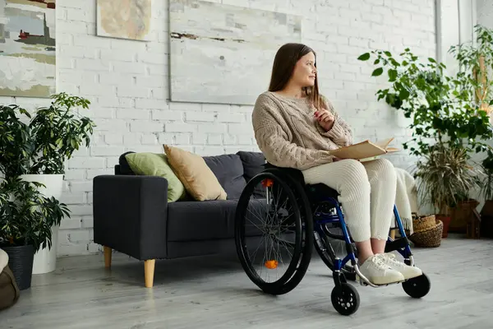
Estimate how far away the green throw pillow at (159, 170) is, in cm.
299.6
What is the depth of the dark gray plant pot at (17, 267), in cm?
249.2
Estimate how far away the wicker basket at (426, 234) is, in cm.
370.1
